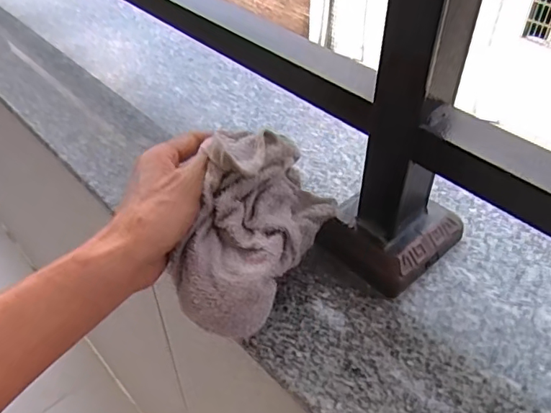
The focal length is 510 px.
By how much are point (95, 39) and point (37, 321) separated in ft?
1.794

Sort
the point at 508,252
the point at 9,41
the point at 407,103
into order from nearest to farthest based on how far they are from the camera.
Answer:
1. the point at 407,103
2. the point at 508,252
3. the point at 9,41

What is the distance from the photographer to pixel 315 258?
450 mm

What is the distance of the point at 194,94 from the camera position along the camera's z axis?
64.3 cm

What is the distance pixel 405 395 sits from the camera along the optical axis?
1.202 ft

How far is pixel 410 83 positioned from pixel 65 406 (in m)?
1.143

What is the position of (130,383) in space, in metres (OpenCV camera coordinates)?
(-0.348, 0.427, 1.230)

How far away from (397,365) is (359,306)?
0.184ft

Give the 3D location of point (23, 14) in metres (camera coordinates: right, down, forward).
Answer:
(-0.413, -0.315, 0.836)

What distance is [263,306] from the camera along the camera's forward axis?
376 millimetres

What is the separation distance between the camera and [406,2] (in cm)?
30.5

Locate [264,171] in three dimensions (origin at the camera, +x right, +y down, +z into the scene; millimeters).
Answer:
(-8, -26, 390)

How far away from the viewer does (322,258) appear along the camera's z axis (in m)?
0.448

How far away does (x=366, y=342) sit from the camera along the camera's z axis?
39.5 centimetres

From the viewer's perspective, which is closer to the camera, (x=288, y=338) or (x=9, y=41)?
(x=288, y=338)

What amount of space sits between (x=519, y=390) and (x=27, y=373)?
336 mm

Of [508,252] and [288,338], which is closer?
[288,338]

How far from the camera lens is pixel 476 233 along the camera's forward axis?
470 mm

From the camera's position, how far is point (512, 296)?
42.2 cm

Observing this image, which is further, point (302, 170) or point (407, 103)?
point (302, 170)

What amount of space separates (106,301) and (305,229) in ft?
0.509

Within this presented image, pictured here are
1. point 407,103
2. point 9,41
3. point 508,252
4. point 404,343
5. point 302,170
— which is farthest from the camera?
point 9,41

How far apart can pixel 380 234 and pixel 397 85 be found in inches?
5.24
